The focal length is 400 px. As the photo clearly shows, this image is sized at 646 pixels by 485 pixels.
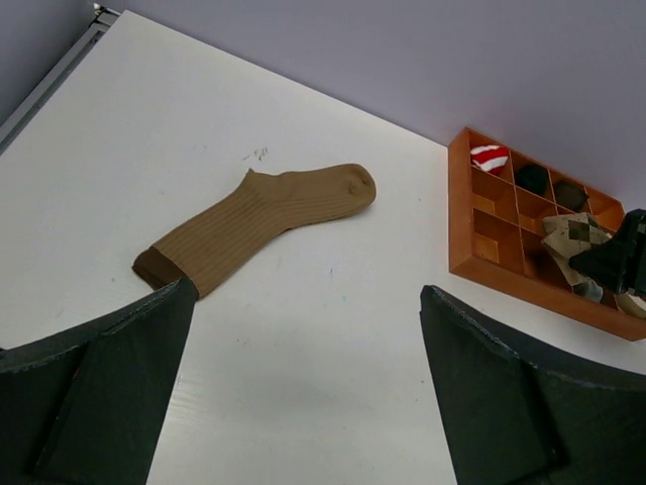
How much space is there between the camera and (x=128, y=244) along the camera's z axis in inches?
15.93

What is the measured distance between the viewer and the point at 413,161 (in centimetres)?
63.5

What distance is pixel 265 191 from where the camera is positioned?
0.48 m

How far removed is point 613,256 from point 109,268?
563 millimetres

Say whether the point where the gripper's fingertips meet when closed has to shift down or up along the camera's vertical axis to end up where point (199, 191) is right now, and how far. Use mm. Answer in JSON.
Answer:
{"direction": "up", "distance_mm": 81}

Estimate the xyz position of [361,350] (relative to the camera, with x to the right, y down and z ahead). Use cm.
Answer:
(4.5, 11.7, 44.2)

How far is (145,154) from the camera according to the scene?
1.522 ft

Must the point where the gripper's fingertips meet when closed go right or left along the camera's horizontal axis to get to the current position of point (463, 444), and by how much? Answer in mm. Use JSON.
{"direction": "right", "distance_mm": 44}

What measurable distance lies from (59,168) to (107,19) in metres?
0.28

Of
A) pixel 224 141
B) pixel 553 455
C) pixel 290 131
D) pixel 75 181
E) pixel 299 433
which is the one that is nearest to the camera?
pixel 553 455

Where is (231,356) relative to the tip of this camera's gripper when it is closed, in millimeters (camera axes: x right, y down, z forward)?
(-83, 92, 239)

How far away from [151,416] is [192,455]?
0.869ft

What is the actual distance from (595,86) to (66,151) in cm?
70.3

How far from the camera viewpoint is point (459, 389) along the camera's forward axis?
10.7cm

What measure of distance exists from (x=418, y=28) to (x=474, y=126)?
19.5 cm

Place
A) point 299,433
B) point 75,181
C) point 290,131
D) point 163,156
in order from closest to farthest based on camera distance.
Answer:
point 299,433
point 75,181
point 163,156
point 290,131

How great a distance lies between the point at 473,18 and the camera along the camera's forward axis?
1.692 feet

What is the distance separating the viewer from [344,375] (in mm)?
420

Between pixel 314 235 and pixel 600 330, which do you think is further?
pixel 600 330

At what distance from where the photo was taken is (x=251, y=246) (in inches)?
17.55

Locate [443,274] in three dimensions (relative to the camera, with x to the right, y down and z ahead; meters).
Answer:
(0.167, 0.040, 0.541)

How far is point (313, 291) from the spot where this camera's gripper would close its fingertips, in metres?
0.31

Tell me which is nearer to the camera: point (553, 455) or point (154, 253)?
point (553, 455)

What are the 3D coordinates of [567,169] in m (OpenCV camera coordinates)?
(0.438, -0.135, 0.696)

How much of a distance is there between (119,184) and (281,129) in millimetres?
231

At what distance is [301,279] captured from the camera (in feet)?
1.50

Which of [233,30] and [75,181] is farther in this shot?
[233,30]
